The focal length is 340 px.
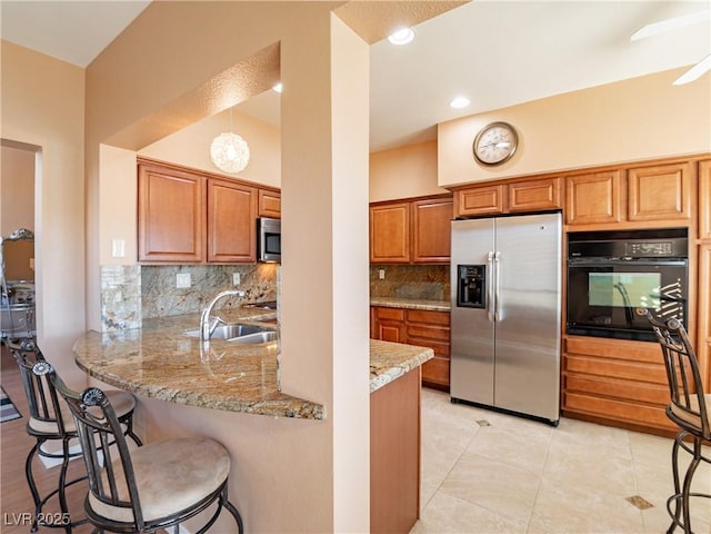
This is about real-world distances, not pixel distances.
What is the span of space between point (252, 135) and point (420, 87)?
1642 mm

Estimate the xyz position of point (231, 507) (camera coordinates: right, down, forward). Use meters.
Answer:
(-0.48, 0.92, 1.29)

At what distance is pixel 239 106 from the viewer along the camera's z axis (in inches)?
120

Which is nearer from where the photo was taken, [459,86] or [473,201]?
[459,86]

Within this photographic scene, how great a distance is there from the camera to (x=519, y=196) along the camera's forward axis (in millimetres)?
3039

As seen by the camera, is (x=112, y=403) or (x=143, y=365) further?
(x=112, y=403)

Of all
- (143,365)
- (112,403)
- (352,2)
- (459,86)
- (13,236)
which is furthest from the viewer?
(13,236)

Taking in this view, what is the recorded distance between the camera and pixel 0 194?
500cm

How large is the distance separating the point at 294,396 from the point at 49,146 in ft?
7.95

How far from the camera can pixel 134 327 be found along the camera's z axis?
234 cm

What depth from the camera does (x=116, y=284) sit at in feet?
7.34

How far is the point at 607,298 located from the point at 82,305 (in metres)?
3.95

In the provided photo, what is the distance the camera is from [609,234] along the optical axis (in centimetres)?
274

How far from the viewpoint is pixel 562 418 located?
2953 millimetres

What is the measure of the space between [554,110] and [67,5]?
133 inches

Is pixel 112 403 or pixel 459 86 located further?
pixel 459 86

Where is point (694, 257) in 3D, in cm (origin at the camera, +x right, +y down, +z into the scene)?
(248, -7, 246)

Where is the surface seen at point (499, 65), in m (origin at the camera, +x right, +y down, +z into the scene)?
(1.02, -1.43, 2.39)

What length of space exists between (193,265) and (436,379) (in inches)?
105

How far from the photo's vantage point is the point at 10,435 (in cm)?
261

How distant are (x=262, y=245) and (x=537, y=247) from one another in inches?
99.0

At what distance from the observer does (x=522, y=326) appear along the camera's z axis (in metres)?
2.95

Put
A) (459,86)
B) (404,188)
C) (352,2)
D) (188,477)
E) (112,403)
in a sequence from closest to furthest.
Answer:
1. (352,2)
2. (188,477)
3. (112,403)
4. (459,86)
5. (404,188)
